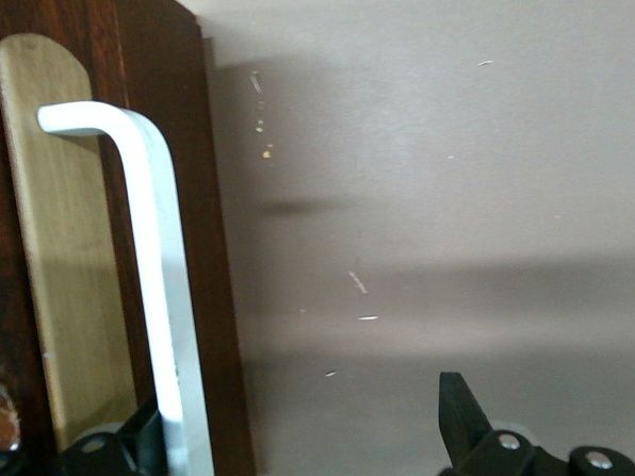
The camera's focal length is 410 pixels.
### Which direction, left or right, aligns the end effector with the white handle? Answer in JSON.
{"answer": "left"}

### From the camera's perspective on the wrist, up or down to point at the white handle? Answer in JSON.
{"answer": "up"}

